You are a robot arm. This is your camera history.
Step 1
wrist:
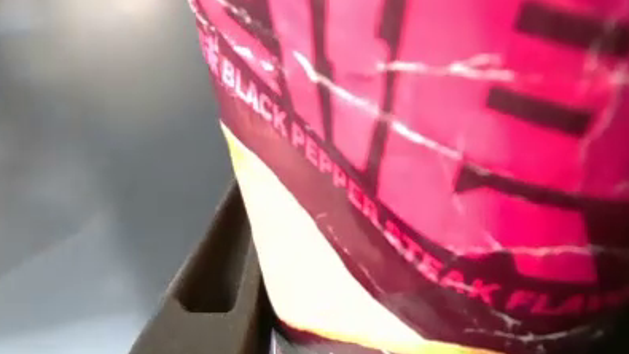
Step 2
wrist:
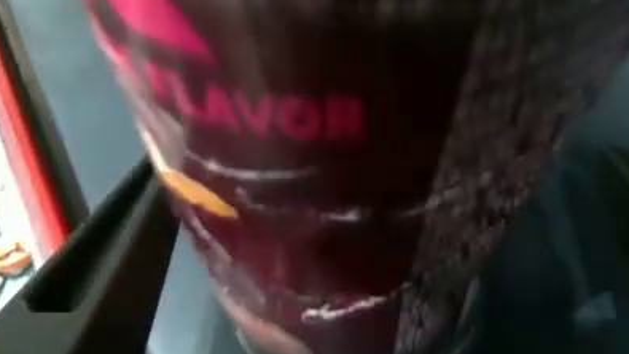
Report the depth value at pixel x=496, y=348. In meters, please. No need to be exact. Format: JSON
{"result_m": 0.14}
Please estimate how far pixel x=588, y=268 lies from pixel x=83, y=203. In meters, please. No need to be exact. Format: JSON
{"result_m": 0.16}
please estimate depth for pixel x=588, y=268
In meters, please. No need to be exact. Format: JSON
{"result_m": 0.15}
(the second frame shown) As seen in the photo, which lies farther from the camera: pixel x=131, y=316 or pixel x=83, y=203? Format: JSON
{"result": "pixel x=83, y=203"}
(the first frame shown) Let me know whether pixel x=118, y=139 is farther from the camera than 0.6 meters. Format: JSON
{"result": false}
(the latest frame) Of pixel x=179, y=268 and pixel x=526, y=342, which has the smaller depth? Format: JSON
{"result": "pixel x=526, y=342"}
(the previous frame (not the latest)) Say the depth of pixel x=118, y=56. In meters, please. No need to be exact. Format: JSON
{"result_m": 0.29}
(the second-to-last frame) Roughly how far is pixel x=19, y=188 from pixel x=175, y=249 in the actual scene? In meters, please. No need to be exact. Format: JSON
{"result_m": 0.08}
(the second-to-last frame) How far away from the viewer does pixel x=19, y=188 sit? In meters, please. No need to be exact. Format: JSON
{"result_m": 0.24}
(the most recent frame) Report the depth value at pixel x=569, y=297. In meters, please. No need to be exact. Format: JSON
{"result_m": 0.15}
